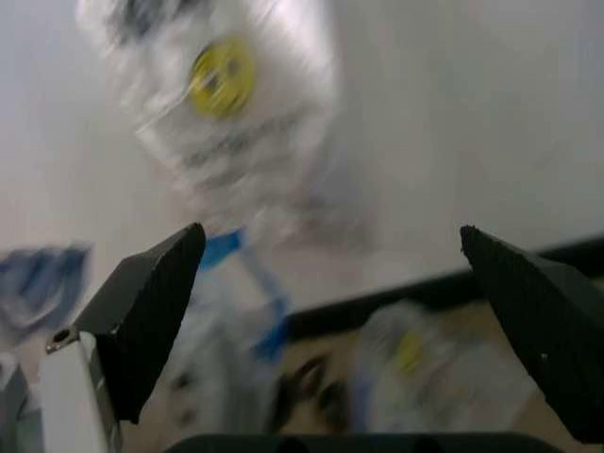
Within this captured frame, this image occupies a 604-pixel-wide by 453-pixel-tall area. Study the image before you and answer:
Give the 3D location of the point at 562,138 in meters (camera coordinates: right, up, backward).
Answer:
(0.312, 0.083, -0.358)

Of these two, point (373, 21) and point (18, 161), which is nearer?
point (373, 21)

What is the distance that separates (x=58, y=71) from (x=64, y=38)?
0.141 feet

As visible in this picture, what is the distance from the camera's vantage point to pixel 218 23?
1.096 feet

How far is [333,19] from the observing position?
1.130 feet

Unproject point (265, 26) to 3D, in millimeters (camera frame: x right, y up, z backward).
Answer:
(-32, 150, -299)

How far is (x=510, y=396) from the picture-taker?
14.23 inches

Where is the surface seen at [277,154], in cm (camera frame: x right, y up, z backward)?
(-2.4, 6.5, -34.7)

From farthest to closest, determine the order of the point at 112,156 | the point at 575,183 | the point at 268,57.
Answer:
1. the point at 112,156
2. the point at 575,183
3. the point at 268,57

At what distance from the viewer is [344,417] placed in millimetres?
431

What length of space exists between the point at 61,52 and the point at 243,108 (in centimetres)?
28.9

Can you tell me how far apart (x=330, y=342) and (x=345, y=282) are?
9.0 cm

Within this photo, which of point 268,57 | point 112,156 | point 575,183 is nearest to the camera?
point 268,57

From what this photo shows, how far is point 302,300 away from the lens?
54.3cm

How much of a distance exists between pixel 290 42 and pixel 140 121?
0.24 metres

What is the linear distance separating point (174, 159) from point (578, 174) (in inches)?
20.38

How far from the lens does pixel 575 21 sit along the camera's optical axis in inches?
12.16

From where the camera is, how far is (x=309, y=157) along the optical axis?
0.32m

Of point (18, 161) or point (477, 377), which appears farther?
point (18, 161)

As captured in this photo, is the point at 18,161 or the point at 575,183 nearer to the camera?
the point at 575,183

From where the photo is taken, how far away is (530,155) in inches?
14.65

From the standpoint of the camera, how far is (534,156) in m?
0.37

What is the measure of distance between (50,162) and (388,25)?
0.56 metres
